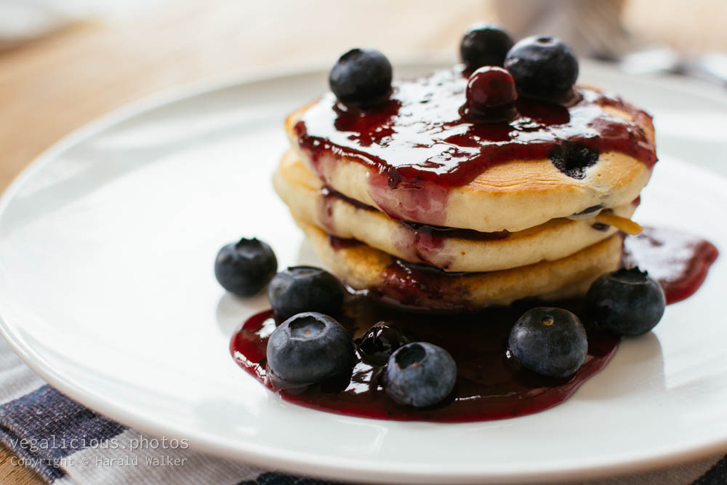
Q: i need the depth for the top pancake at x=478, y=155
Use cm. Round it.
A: 20
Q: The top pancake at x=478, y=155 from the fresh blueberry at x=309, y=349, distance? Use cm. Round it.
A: 5
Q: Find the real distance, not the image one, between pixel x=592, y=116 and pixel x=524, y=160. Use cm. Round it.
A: 2
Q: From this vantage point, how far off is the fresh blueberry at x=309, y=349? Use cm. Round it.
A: 19
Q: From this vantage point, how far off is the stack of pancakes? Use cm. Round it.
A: 20
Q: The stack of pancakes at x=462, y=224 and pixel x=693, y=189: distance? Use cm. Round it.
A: 8
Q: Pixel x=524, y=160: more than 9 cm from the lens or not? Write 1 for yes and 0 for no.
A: 1
